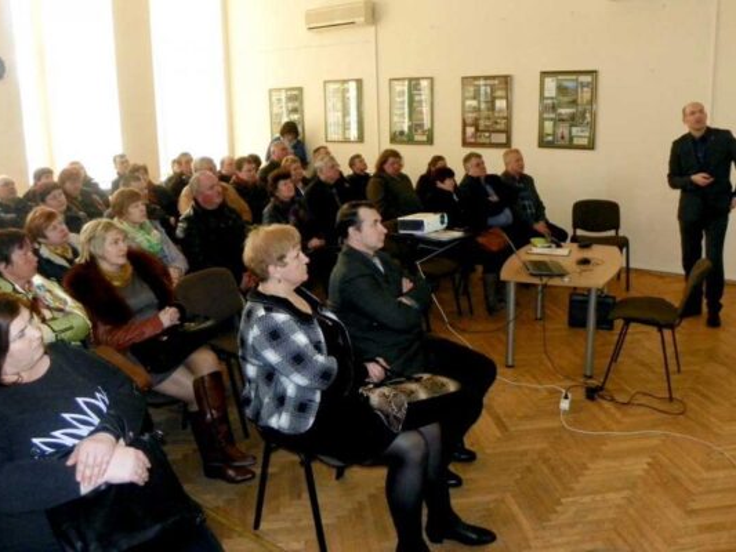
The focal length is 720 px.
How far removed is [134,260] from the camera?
3625 mm

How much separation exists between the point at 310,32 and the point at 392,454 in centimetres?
798

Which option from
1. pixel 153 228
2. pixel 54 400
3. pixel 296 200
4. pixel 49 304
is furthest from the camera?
pixel 296 200

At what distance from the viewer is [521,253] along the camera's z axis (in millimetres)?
4892

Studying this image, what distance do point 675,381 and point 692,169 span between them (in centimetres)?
189

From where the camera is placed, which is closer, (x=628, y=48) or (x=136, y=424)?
(x=136, y=424)

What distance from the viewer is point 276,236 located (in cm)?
263

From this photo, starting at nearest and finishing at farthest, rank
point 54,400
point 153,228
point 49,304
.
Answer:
point 54,400, point 49,304, point 153,228

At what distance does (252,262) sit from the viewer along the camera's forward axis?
104 inches

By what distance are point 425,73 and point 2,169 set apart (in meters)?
4.71

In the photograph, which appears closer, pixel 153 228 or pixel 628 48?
pixel 153 228

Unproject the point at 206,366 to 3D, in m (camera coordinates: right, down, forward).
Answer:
(-0.77, 0.43, 3.45)

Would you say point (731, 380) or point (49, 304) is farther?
point (731, 380)

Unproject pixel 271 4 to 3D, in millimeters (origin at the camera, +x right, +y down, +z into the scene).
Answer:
(-1318, -3703, 9825)

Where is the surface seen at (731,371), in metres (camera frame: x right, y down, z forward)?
(2.28, 0.60, 4.48)

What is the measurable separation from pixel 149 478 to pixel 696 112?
4.77 m

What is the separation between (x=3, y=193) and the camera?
602 centimetres

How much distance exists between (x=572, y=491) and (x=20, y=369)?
232cm

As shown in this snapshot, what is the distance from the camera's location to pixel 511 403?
13.5ft

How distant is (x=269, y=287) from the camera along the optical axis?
2.64m

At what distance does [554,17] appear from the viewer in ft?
23.8

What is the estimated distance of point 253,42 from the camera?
33.3ft

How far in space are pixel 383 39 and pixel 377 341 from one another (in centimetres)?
651
